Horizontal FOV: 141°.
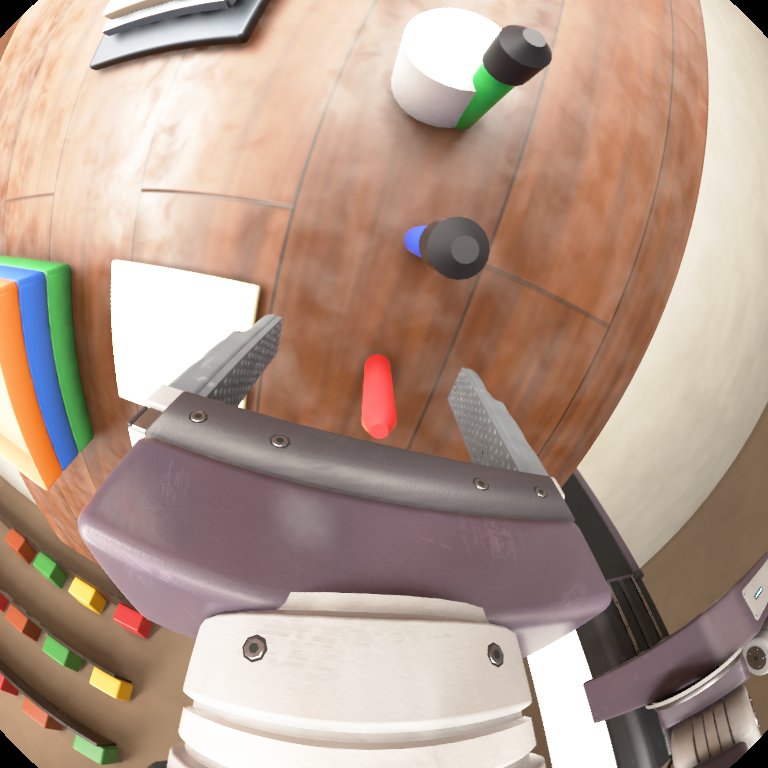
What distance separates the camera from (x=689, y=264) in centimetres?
94.8

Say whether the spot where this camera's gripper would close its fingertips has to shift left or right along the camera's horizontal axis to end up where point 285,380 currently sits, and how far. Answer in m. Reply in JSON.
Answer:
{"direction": "left", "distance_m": 0.072}

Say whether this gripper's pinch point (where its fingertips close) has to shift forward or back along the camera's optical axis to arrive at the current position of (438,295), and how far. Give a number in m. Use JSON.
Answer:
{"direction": "forward", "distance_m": 0.033}

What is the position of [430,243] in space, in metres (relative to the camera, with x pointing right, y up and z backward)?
(0.017, 0.050, -0.102)

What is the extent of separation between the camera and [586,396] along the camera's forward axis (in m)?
0.26

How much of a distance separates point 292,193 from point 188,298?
11.1 cm

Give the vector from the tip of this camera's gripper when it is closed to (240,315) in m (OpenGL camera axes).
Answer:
(-0.098, 0.036, -0.025)

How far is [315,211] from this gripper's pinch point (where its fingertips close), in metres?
0.11

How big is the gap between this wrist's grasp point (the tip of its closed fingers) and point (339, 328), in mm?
55

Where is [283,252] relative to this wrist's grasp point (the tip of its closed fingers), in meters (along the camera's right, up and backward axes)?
(-0.062, 0.078, -0.014)

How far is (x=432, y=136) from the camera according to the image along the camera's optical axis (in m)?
0.16

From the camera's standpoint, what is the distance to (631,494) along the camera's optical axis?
170.7 cm

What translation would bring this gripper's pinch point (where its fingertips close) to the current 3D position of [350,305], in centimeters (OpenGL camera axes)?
(-1.5, 4.2, -3.4)

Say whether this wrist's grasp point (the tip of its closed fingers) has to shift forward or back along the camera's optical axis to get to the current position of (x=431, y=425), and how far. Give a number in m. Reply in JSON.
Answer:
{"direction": "forward", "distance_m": 0.085}

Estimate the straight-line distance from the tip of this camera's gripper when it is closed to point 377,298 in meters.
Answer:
0.06

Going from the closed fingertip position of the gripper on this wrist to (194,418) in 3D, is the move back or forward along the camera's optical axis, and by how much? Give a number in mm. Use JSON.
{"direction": "back", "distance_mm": 123}

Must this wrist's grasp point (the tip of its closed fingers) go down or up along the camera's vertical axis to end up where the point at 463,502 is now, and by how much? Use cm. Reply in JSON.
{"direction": "down", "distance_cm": 4.2}

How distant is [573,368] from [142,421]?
0.988 ft

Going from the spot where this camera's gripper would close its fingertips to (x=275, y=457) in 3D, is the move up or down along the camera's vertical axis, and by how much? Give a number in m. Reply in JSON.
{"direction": "down", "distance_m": 0.030}

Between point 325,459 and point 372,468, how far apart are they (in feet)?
0.04
